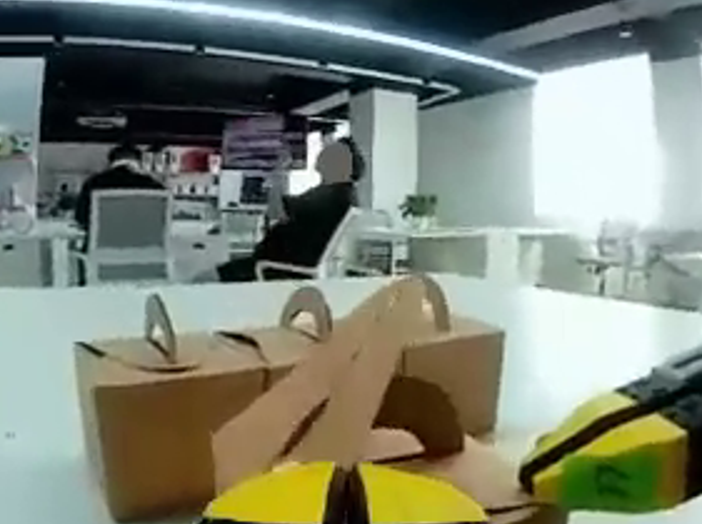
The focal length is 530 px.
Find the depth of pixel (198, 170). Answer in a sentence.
Looking through the camera, pixel (198, 170) is about 535.7 centimeters away.

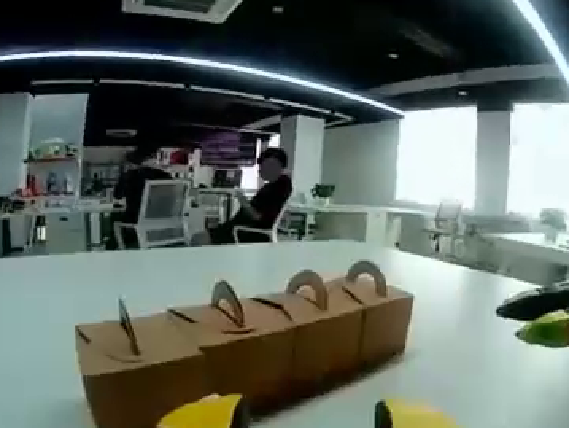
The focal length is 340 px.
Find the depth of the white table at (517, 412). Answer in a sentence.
Looking through the camera, the white table at (517, 412) is about 24.3 centimeters away.

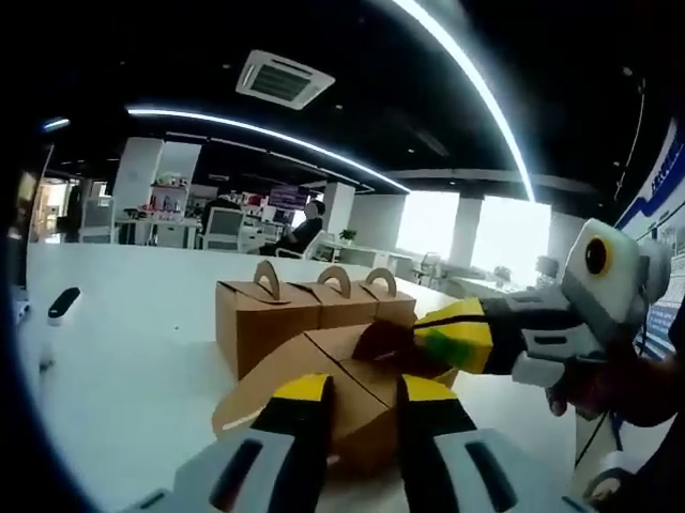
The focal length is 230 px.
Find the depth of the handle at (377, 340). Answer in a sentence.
Looking through the camera, the handle at (377, 340) is about 14.8 centimeters away.

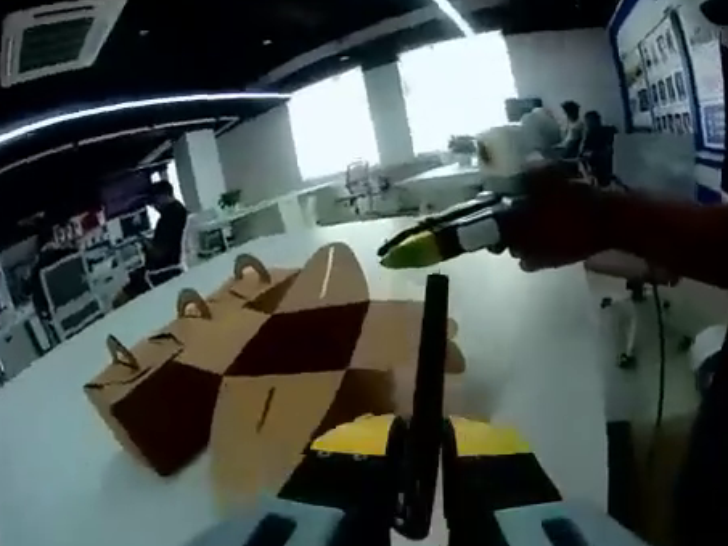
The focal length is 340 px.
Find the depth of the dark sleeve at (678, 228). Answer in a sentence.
Looking through the camera, the dark sleeve at (678, 228) is about 20.0 centimeters away.

